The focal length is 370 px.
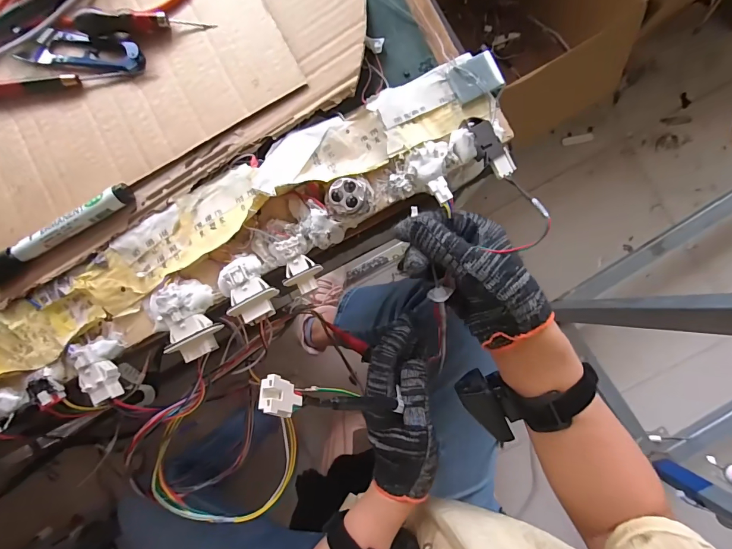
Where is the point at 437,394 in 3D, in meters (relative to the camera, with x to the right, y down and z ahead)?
(0.086, 0.147, 0.451)

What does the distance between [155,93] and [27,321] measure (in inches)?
8.65

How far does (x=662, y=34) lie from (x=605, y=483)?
1.209 m

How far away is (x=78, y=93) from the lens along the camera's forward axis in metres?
0.314

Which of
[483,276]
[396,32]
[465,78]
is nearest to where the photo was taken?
[483,276]

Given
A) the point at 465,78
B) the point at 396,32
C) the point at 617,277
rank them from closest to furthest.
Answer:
the point at 465,78, the point at 396,32, the point at 617,277

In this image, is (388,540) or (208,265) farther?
(388,540)

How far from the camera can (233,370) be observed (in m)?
0.357

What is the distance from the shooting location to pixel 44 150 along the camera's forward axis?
1.026ft

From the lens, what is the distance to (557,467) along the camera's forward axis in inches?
12.77

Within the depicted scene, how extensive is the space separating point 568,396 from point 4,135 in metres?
0.520

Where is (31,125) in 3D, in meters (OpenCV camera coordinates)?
(-0.287, -0.127, 0.315)

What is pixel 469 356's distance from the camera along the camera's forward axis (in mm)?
447

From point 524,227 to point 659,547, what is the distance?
935mm

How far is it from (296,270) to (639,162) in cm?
117.8

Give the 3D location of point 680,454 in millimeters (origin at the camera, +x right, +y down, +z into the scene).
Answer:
(731, 421, 872)

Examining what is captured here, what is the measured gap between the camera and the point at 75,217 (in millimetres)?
291

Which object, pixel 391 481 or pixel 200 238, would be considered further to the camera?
pixel 391 481

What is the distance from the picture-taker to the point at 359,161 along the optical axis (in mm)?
298

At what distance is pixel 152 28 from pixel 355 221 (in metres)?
0.237

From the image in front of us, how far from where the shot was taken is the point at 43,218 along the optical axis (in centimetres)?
31.0

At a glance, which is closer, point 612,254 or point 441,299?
point 441,299

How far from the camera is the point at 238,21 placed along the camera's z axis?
31.4 centimetres
